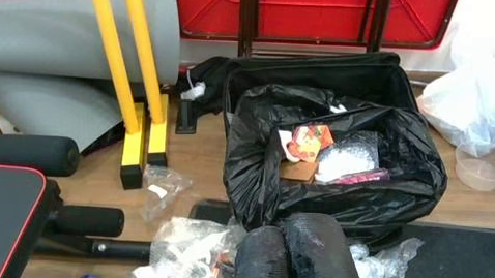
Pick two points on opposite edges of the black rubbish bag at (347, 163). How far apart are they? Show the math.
Real span ≈ 50.1 cm
Opposite edges: (227, 153), (444, 172)
Apparent span = √((444 − 227)² + (172 − 153)²) = 218 px
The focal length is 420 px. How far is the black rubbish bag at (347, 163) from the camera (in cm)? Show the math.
Depth = focal length × real span / apparent span = 420 × 50.1 / 218 = 96.5 cm
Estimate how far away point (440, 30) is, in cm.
132.7
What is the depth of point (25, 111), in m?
1.095
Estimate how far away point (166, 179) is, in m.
1.152
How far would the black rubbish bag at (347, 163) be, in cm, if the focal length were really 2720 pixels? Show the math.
Depth = focal length × real span / apparent span = 2720 × 50.1 / 218 = 625.1 cm
